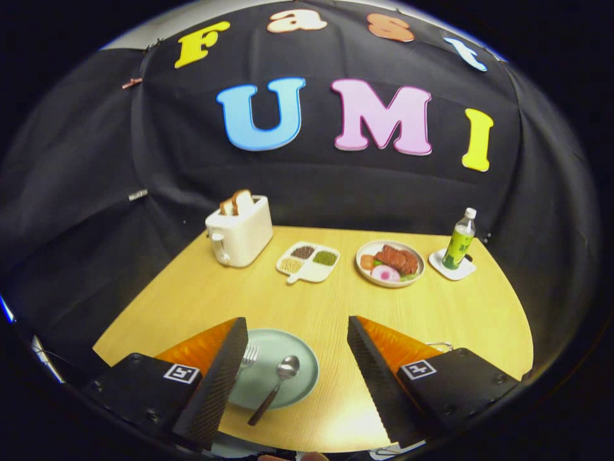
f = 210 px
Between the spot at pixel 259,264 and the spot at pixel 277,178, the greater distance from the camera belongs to the spot at pixel 277,178.
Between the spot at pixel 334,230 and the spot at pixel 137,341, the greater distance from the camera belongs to the spot at pixel 334,230.
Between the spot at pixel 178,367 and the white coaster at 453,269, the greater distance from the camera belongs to the white coaster at 453,269.
